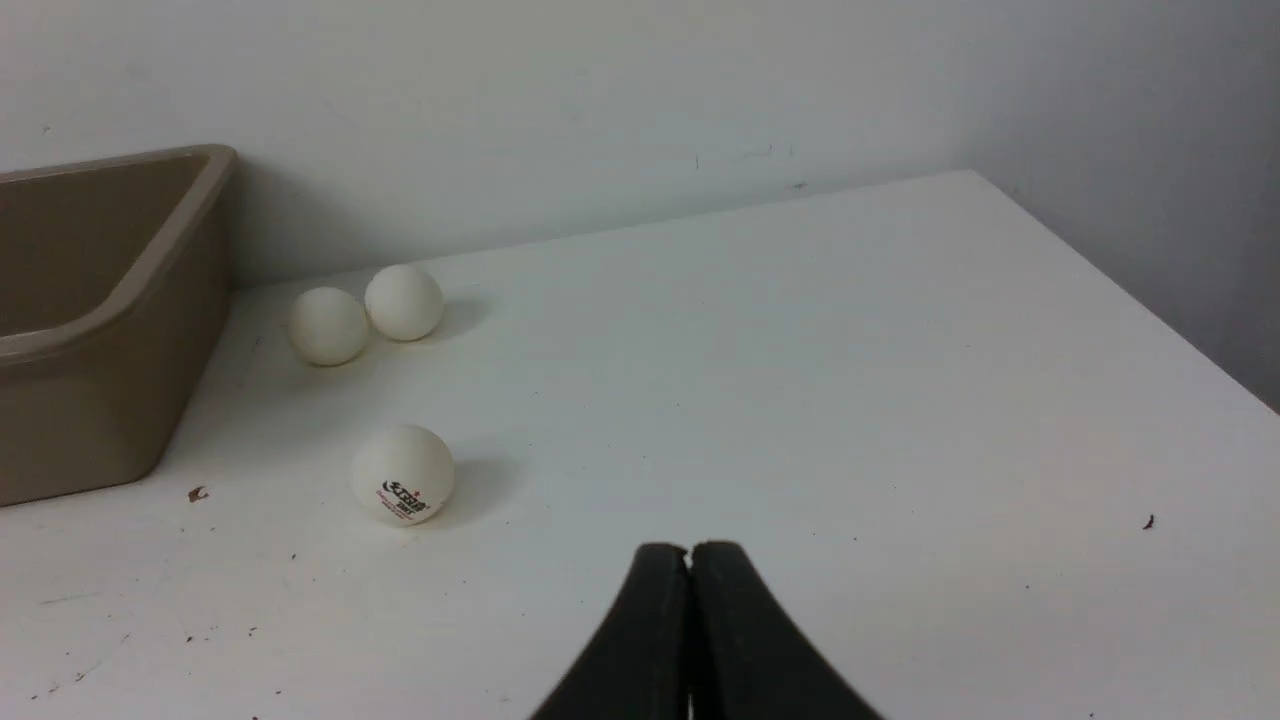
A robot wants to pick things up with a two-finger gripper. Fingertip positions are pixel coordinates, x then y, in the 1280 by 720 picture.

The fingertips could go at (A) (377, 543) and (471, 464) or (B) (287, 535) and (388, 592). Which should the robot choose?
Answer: A

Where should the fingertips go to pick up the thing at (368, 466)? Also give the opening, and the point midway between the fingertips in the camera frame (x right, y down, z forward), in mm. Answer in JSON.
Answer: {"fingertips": [[318, 510], [497, 492]], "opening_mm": 74, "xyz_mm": [-103, 52, 375]}

